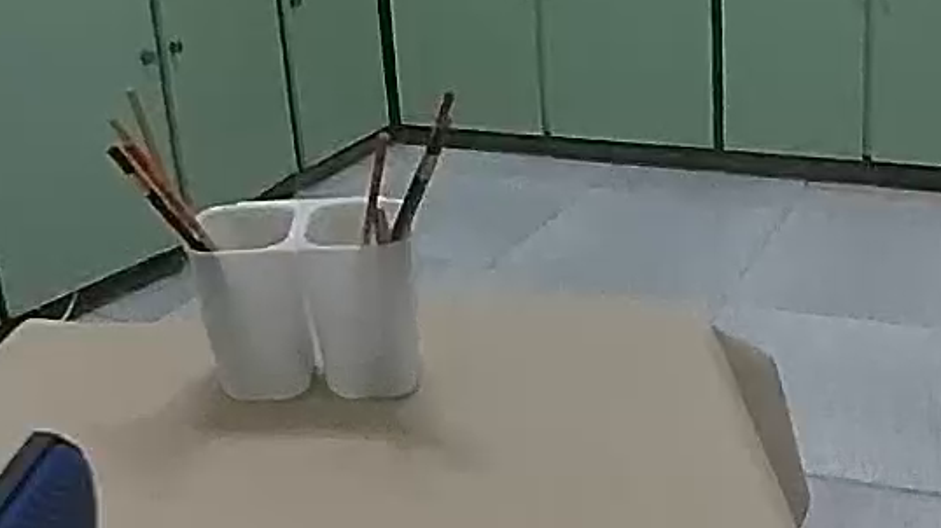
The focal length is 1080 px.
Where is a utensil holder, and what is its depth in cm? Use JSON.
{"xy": [249, 291], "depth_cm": 68.1}
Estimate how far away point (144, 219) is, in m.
2.148
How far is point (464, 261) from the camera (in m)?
2.201
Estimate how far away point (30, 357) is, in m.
0.785
